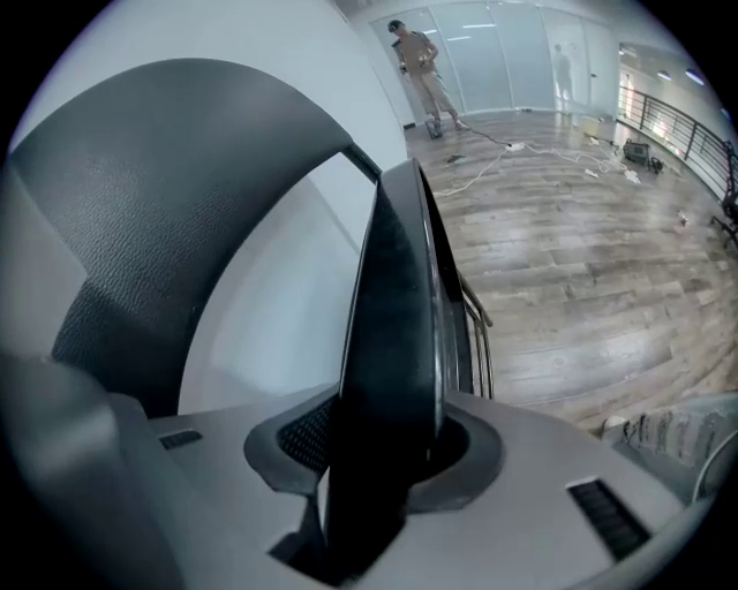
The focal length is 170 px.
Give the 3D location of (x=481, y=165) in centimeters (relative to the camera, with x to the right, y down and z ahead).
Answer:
(93.6, -111.1, 114.0)

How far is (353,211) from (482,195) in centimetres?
114.7

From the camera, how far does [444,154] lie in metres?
1.442

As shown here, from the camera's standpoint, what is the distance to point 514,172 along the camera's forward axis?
3.135 ft

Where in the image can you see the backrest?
[126,195]

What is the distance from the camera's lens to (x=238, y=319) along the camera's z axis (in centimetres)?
11.7

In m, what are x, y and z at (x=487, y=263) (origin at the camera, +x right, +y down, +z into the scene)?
(0.562, -0.154, 0.754)

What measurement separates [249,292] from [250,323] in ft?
0.086

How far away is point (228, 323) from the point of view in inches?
4.32

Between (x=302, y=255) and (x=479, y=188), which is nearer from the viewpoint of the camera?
(x=302, y=255)

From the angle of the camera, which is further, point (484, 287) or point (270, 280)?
point (484, 287)

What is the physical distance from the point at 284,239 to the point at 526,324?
0.828 meters

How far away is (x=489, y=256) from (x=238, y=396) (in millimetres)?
995

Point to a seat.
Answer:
(397, 345)

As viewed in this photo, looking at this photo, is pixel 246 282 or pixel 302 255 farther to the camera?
pixel 302 255

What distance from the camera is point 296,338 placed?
168 mm

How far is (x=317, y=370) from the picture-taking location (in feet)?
0.610

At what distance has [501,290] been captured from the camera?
66.7cm

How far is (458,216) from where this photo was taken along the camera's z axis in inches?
38.31
